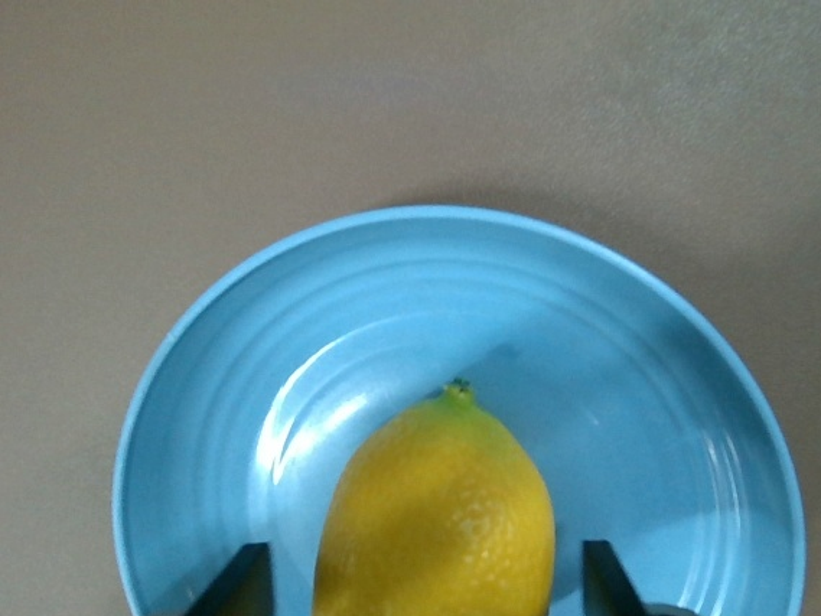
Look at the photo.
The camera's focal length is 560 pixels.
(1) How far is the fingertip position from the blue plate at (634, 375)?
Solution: Looks like 78 mm.
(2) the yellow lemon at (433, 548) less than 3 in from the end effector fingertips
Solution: yep
